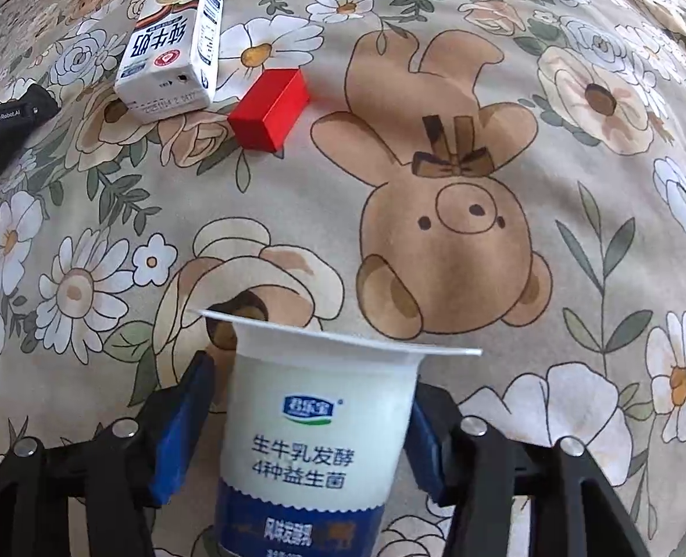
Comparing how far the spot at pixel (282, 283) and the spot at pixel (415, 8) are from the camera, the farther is the spot at pixel (415, 8).
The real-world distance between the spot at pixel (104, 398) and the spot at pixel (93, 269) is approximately 6 centimeters.
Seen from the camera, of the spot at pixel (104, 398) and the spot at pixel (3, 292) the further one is the spot at pixel (3, 292).
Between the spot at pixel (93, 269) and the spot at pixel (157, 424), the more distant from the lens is the spot at pixel (93, 269).
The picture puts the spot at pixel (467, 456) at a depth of 7 centimeters.
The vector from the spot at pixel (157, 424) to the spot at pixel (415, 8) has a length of 24 centimeters.
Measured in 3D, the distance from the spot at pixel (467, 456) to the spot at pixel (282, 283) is 9 centimeters.
